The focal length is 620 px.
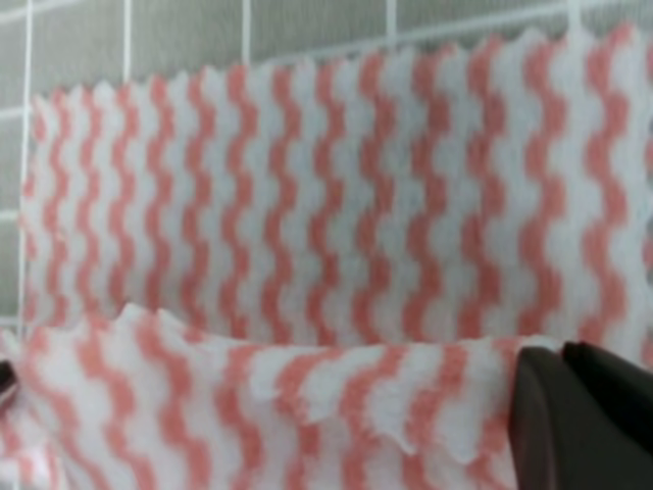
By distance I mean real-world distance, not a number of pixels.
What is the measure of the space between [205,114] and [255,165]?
0.026 metres

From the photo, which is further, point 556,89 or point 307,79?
point 307,79

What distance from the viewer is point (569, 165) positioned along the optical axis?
15.4 centimetres

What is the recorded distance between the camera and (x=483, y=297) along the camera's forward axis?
160 millimetres

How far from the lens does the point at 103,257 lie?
8.22 inches

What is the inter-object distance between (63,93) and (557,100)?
0.165 metres

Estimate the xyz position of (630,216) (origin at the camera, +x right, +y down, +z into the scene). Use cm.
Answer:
(7.4, -1.1, 14.8)

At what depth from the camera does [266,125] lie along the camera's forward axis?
7.47 inches

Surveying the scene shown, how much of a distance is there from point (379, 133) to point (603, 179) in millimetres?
59

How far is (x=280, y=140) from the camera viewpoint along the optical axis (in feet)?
0.615

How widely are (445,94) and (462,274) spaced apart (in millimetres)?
49

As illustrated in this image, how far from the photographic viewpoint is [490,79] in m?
0.164

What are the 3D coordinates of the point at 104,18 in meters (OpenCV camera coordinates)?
(-0.074, -0.085, 0.219)

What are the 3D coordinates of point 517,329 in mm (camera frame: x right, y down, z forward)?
(51, 17, 156)

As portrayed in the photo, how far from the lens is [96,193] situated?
213 millimetres

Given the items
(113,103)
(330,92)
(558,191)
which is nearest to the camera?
(558,191)

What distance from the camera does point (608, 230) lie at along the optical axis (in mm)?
150

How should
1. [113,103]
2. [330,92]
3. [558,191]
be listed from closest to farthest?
[558,191], [330,92], [113,103]

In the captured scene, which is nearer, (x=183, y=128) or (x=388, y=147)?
(x=388, y=147)

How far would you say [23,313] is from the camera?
222 mm

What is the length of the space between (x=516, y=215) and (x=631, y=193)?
2.6cm

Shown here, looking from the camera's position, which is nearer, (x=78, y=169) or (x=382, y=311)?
(x=382, y=311)

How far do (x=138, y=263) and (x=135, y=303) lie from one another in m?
0.013
